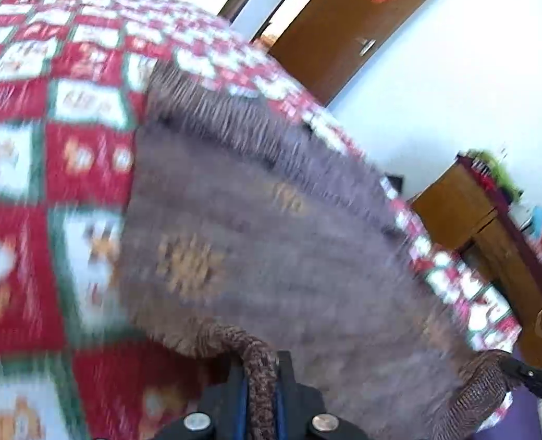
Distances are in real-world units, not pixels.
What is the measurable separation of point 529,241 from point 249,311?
147.3cm

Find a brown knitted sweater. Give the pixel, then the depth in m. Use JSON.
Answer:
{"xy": [271, 248], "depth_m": 0.269}

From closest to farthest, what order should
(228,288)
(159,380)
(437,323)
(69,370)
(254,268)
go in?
(69,370)
(159,380)
(228,288)
(254,268)
(437,323)

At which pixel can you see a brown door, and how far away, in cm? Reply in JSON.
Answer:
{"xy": [354, 12], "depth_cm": 218.4}

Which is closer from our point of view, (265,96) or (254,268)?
(254,268)

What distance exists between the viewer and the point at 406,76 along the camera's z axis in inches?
79.51

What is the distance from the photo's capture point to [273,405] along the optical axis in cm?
8.7

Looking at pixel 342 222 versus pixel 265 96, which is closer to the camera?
pixel 342 222

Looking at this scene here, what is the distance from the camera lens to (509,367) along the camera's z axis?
0.819 feet

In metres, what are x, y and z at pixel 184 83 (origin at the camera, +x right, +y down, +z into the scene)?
(-0.109, -0.183, 0.381)

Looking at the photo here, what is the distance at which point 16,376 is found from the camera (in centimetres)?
9.6

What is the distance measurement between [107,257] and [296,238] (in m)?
0.180

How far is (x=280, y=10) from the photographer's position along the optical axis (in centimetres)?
378.0

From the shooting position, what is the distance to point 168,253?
199mm

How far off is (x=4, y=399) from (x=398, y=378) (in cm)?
28.3

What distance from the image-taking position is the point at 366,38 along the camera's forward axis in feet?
7.010

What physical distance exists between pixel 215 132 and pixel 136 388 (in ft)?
0.901

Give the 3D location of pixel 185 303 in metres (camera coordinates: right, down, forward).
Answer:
(-0.052, 0.049, 0.182)

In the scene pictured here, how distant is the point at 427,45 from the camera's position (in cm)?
188.5

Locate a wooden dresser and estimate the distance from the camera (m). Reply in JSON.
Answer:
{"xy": [495, 236], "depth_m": 1.182}
